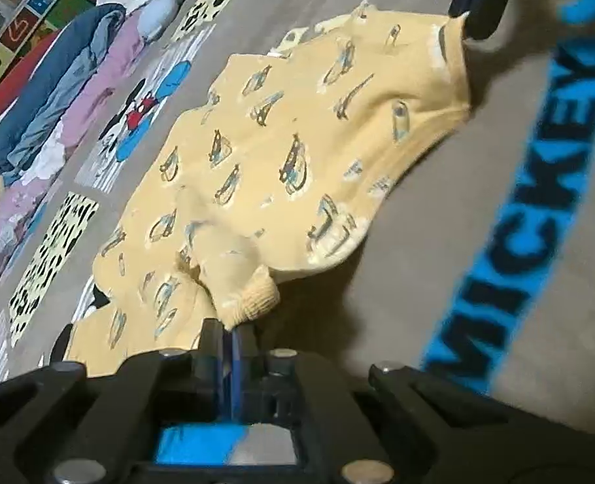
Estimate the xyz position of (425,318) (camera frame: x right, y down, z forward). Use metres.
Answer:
(0.051, 0.030, 0.187)

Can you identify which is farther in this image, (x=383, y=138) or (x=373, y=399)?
(x=383, y=138)

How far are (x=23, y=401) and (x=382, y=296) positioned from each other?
15.7 centimetres

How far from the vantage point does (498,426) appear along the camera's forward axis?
0.071 meters

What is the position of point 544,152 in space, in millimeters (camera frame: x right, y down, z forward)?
(103, -35, 181)

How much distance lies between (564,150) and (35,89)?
132.9cm

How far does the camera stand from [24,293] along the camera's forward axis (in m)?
0.793

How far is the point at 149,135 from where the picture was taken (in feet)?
2.060

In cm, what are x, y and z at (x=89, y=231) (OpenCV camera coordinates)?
(-27.9, -1.2, 61.4)

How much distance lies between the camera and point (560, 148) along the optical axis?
176mm

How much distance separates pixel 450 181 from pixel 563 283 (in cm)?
7.6

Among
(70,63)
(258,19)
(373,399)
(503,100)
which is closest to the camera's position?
(373,399)

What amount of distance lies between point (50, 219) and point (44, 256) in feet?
0.498

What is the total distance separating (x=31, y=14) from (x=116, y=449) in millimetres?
1845

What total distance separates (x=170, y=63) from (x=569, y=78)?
72.6 cm

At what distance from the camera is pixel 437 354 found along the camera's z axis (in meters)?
0.175

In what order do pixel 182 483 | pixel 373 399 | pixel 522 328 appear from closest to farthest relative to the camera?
pixel 182 483, pixel 373 399, pixel 522 328

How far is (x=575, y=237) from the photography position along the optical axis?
6.15 inches

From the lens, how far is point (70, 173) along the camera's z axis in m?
1.000

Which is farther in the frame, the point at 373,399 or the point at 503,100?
the point at 503,100

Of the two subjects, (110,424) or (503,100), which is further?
(503,100)

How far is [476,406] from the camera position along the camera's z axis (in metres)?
0.077

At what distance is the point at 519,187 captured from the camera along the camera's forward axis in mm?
183
